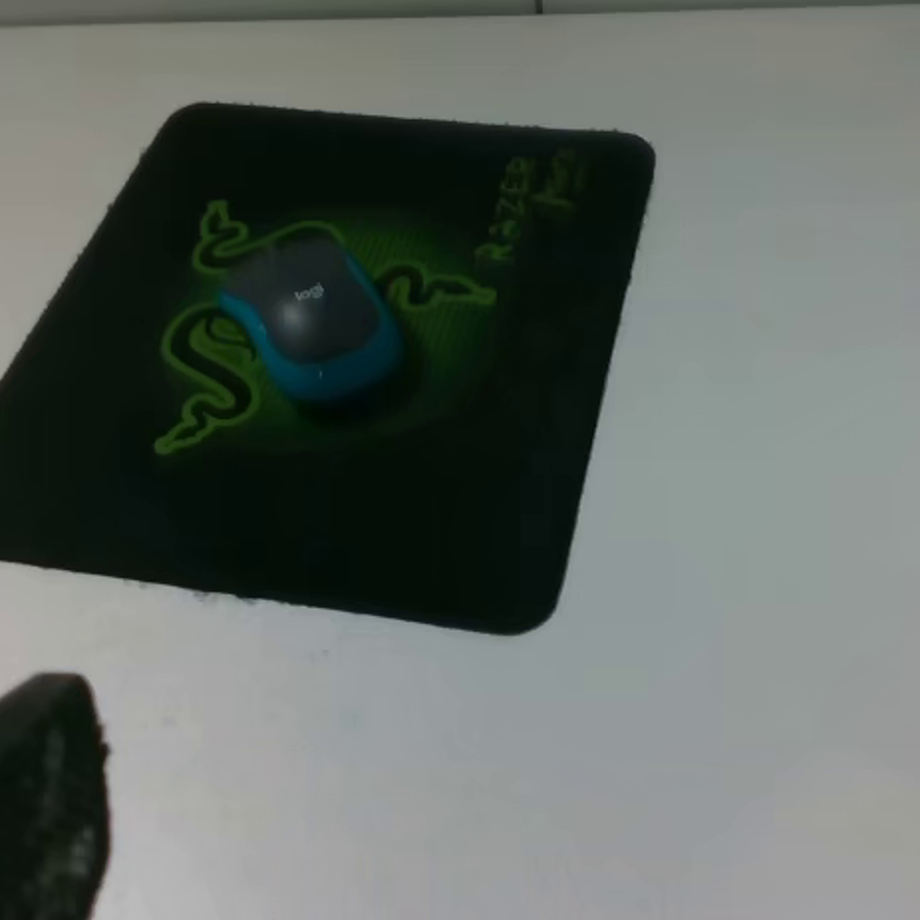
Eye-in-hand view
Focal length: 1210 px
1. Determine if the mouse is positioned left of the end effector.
yes
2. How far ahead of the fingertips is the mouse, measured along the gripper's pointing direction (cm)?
34.8 centimeters
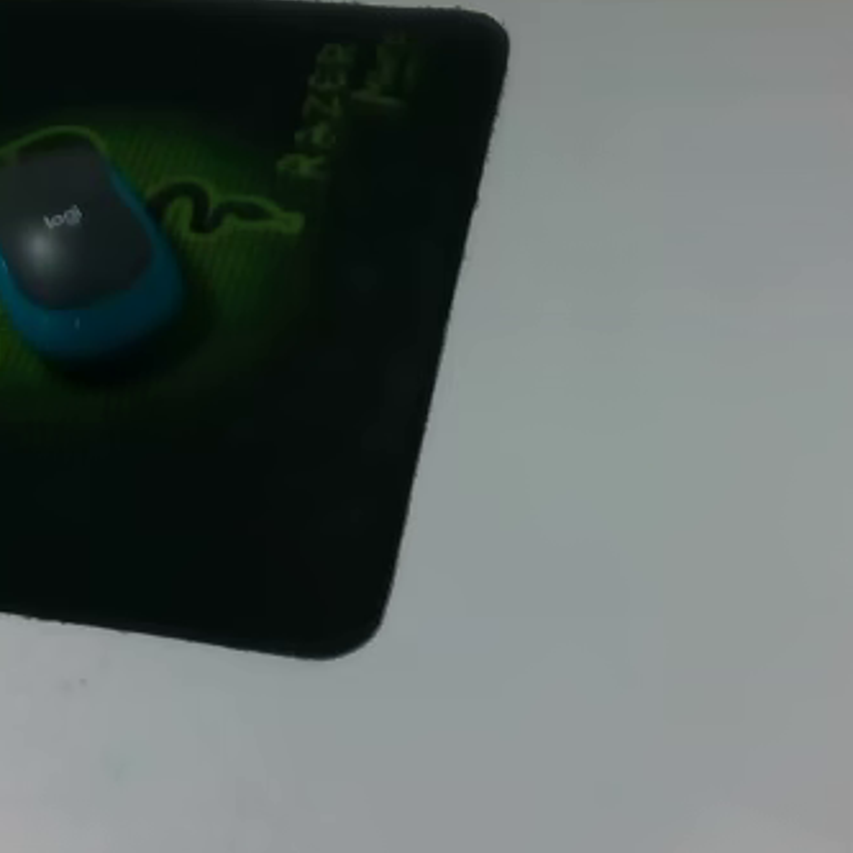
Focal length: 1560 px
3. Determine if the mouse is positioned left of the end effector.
yes
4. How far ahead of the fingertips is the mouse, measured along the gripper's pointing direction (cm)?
34.8 centimeters
